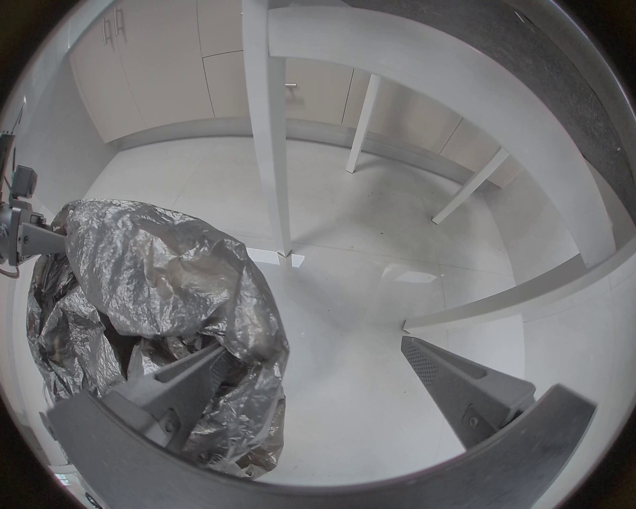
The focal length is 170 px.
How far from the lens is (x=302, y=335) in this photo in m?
0.32

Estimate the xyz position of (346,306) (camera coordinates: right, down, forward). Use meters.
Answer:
(0.062, 0.111, 0.356)

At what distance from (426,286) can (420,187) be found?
38.9 cm

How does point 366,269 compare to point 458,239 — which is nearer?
point 366,269

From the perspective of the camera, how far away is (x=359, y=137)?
16.64 inches

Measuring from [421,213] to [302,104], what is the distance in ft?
1.70

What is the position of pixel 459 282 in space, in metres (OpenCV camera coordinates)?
(0.421, 0.082, 0.415)

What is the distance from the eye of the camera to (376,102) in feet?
1.07

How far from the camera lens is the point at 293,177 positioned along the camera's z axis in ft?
1.64

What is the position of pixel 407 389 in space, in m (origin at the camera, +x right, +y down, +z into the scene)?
(0.199, 0.297, 0.291)

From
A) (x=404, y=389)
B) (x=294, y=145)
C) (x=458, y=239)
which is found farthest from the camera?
(x=294, y=145)

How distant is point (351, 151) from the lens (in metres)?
0.47

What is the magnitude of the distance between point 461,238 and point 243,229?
27.18 inches

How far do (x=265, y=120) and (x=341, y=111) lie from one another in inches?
18.49

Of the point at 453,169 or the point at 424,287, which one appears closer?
the point at 424,287

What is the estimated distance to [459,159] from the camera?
489mm

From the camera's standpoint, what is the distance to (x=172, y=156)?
50.8 cm

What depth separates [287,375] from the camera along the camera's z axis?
0.29 m

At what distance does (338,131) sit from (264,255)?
51.5 centimetres

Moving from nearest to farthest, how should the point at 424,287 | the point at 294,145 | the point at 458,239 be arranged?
the point at 424,287 → the point at 458,239 → the point at 294,145

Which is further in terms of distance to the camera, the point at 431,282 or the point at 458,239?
the point at 458,239

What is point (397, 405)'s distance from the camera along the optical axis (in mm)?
274

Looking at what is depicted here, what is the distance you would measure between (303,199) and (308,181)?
0.08 m
